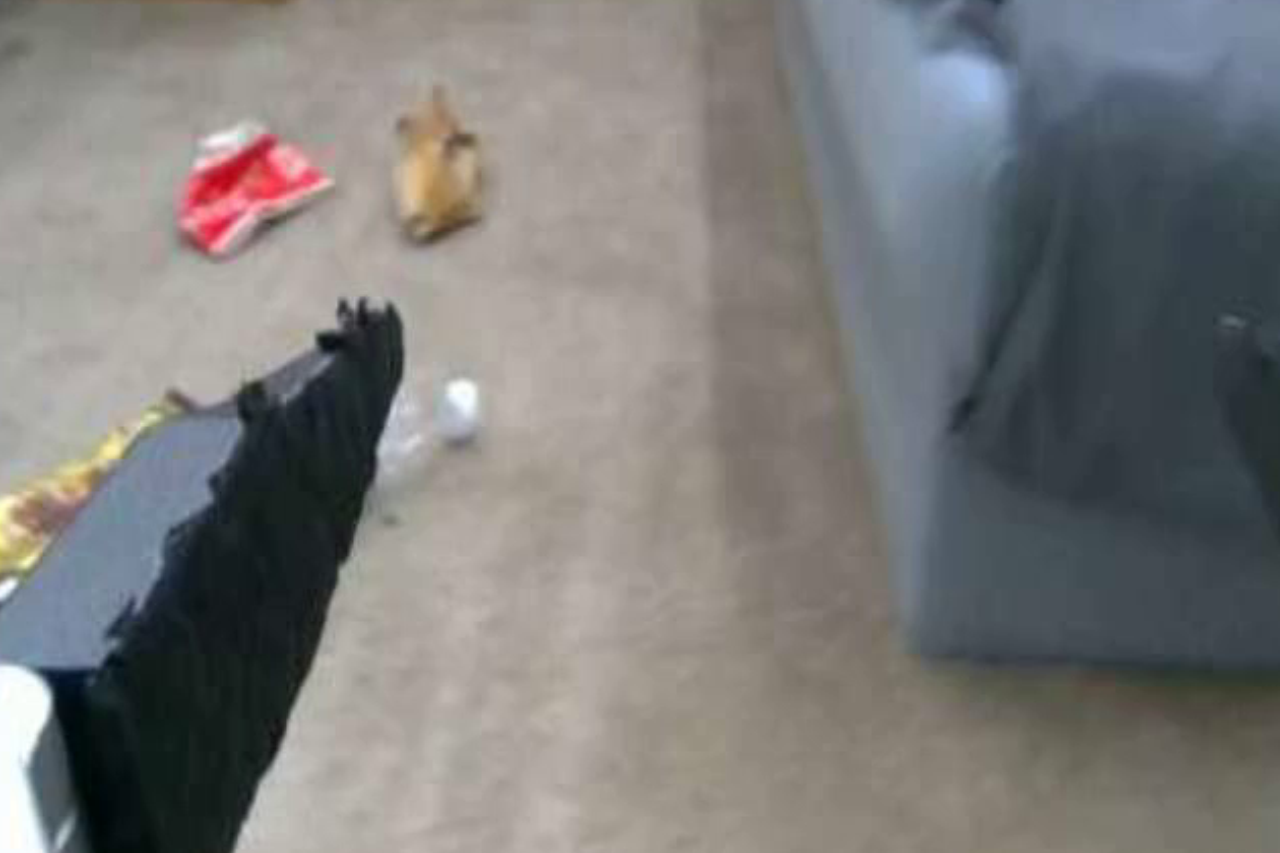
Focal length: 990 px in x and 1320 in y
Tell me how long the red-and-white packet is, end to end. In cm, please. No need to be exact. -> 14cm
